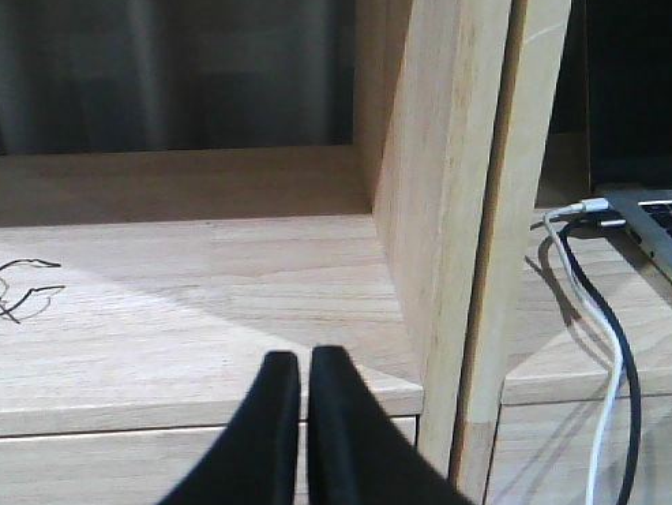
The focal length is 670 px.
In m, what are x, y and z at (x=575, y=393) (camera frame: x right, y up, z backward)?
(0.123, -0.072, -0.357)

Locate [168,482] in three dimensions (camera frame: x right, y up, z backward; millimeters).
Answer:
(-87, -119, -350)

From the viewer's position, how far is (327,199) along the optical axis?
0.505 m

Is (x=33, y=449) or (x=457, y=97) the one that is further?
(x=33, y=449)

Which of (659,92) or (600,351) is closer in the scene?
(600,351)

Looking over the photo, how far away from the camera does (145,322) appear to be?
0.375 m

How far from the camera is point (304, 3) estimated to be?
0.604 m

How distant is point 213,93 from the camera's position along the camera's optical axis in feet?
2.088

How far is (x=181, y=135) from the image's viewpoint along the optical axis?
25.73 inches

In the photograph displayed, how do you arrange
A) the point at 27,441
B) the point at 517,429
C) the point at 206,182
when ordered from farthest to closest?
the point at 206,182, the point at 517,429, the point at 27,441

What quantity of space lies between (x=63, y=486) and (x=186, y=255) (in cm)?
15.4

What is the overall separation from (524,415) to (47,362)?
25.0 centimetres

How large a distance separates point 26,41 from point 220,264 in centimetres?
32.8

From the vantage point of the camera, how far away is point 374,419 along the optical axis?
9.1 cm

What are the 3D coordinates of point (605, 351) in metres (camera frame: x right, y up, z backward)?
(0.142, -0.052, -0.366)

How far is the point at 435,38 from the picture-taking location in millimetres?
281

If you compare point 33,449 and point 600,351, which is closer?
point 33,449

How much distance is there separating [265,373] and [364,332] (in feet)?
0.884

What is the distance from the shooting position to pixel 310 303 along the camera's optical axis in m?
0.394

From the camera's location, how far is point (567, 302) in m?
0.403

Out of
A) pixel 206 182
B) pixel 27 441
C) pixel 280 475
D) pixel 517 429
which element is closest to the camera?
pixel 280 475

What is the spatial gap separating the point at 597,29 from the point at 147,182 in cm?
35.6

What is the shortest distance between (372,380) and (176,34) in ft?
1.333
